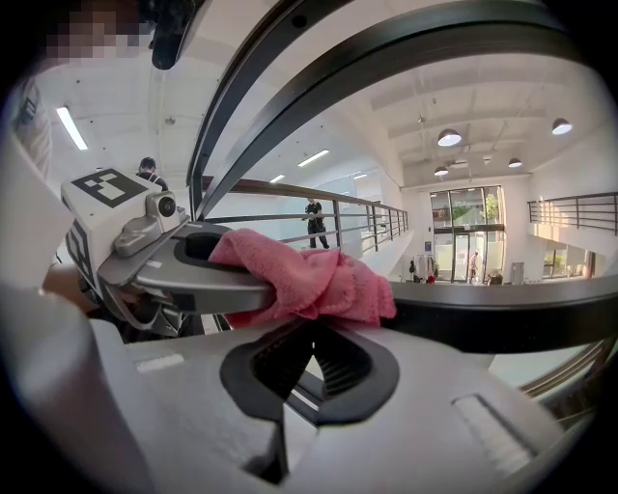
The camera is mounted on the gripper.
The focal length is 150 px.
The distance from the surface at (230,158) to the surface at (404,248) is 4.38 metres.
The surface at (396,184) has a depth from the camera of 5.13 metres.
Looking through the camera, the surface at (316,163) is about 4.62 metres away.
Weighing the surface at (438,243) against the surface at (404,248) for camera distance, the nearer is the surface at (404,248).
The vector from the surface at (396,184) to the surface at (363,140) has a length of 3.87 metres.
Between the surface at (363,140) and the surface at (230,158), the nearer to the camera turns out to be the surface at (230,158).
